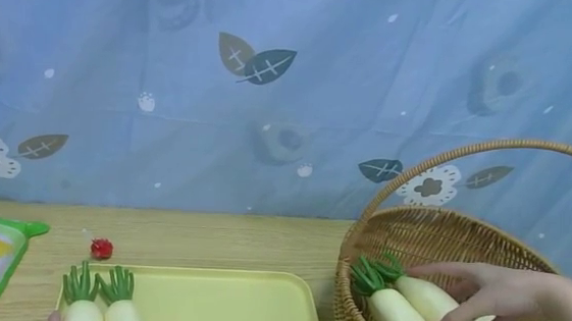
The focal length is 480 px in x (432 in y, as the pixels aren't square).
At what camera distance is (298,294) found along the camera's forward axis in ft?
1.93

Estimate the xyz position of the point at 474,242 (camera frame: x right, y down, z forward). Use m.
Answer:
(0.232, 0.116, 0.630)

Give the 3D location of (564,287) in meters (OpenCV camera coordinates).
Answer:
(0.222, 0.115, 0.412)

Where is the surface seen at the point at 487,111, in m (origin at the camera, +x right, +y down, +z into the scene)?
(0.251, -0.066, 0.665)

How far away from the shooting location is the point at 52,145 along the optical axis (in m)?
0.58

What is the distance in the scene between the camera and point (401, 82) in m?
0.61

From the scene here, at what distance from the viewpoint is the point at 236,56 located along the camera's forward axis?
542 millimetres

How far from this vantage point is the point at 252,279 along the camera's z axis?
0.59m

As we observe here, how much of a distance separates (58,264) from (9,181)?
0.513 ft

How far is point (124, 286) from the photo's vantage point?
508 millimetres

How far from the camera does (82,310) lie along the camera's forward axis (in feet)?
1.52

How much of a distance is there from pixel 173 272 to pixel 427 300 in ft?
0.97

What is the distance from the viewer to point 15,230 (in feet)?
1.79

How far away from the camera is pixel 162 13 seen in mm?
511

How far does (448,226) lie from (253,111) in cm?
29.5
